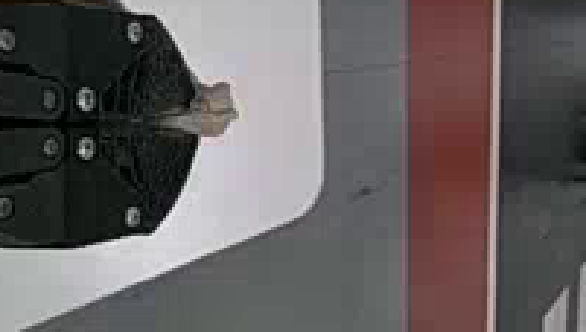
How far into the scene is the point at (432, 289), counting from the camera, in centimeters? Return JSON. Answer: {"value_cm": 263.2}
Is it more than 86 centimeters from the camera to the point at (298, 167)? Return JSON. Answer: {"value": false}
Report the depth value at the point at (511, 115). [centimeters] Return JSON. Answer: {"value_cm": 318.7}
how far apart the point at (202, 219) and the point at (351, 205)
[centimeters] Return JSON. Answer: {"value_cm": 161.9}
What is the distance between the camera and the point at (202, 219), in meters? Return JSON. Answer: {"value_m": 0.465}
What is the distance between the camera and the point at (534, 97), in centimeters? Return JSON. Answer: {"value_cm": 346.3}
